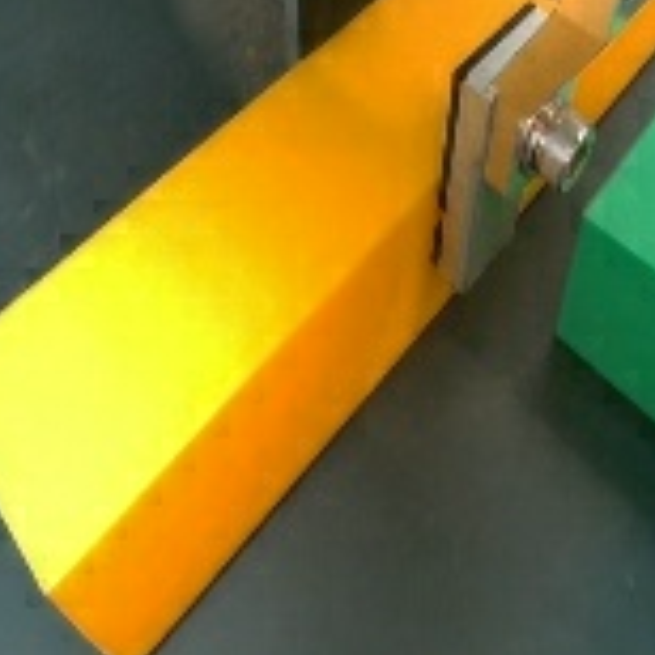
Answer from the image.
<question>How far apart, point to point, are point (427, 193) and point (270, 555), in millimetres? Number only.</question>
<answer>61</answer>
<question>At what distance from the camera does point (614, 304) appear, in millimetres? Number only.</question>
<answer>133</answer>
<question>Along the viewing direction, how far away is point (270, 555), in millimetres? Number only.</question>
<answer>133</answer>
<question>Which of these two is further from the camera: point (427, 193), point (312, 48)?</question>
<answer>point (312, 48)</answer>
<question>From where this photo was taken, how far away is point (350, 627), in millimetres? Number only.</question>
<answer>125</answer>
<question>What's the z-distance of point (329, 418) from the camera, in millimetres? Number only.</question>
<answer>132</answer>
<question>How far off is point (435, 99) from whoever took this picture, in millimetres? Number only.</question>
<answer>130</answer>
